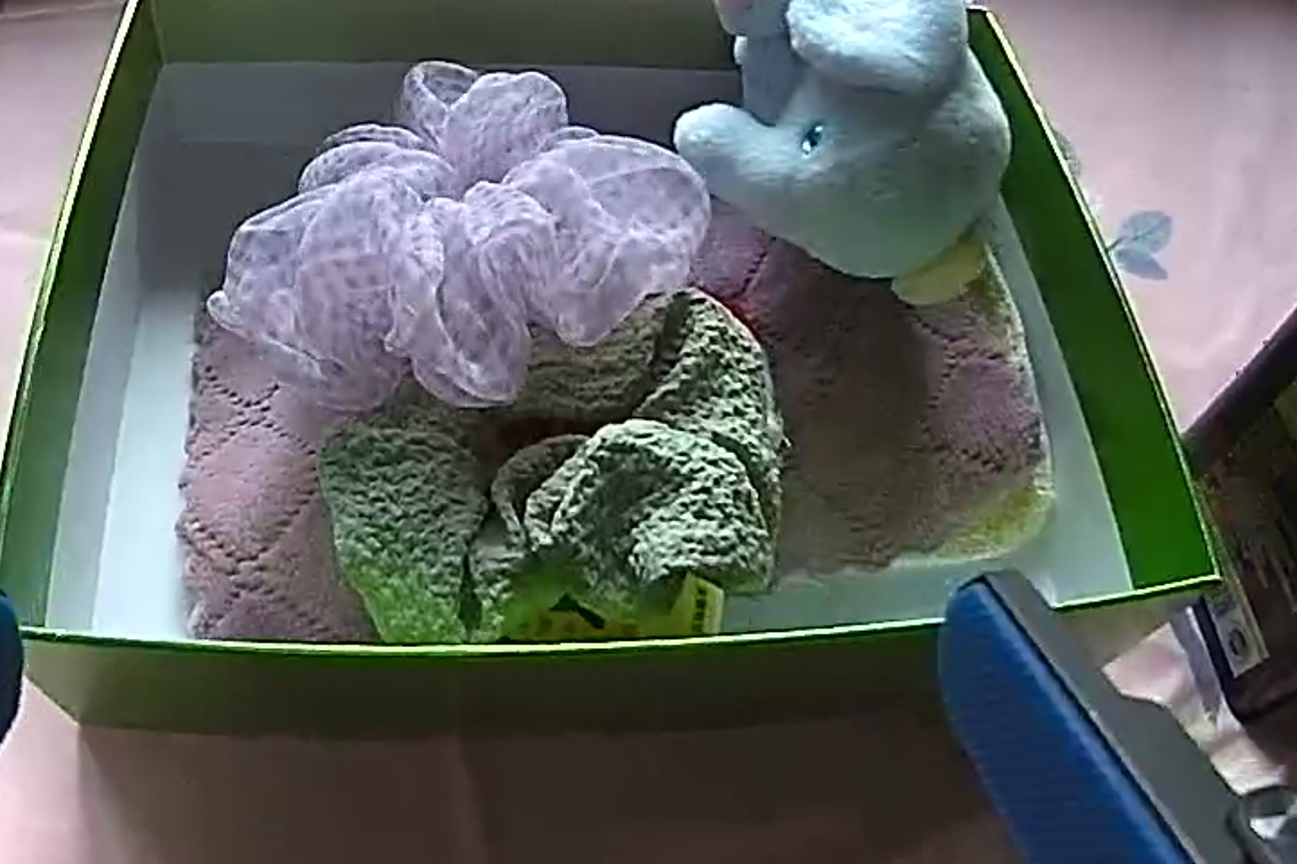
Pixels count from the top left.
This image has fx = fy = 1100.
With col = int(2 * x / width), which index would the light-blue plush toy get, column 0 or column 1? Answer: Column 1.
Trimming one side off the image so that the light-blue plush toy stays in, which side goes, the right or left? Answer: Left.
